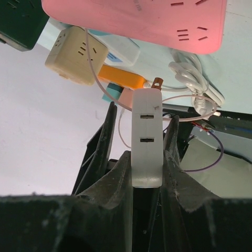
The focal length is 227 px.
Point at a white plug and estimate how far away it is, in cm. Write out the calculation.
Location: (147, 131)
Edge pixels: (147, 88), (147, 187)
Apparent size = 187 - 88 = 99 px
Physical size ~ 5.4 cm
Distance from the camera = focal length * physical size / apparent size = 227 * 5.4 / 99 = 12.4 cm
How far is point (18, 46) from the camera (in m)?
0.251
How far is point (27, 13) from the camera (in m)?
0.240
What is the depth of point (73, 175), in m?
0.866
